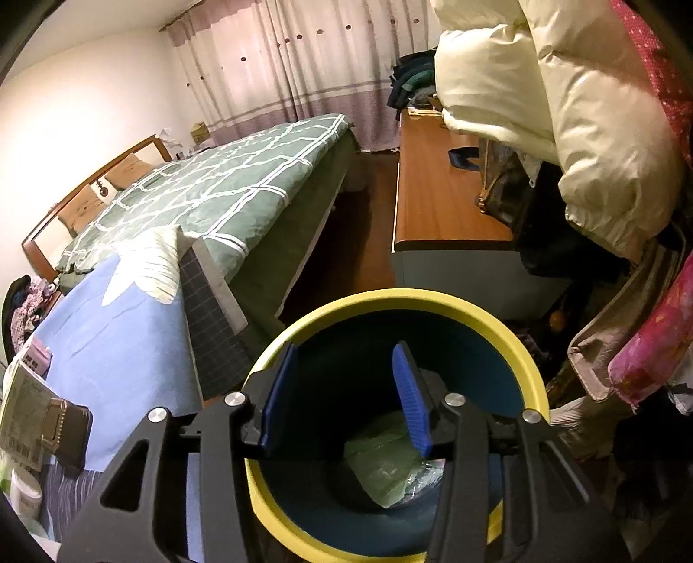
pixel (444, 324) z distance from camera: 22 cm
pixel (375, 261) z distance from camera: 145 cm
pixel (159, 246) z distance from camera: 29 cm
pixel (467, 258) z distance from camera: 46 cm
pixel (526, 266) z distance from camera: 28 cm
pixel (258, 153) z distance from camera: 127 cm
